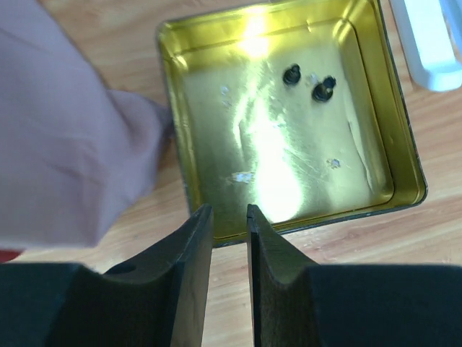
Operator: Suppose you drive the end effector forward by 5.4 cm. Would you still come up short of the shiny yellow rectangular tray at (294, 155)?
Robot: yes
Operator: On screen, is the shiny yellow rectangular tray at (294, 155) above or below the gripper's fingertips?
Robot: In the image, the shiny yellow rectangular tray at (294, 155) is above the gripper's fingertips.
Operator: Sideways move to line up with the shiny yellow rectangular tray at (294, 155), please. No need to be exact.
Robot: That's 0.05 m right.
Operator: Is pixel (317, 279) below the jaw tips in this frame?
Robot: Yes.
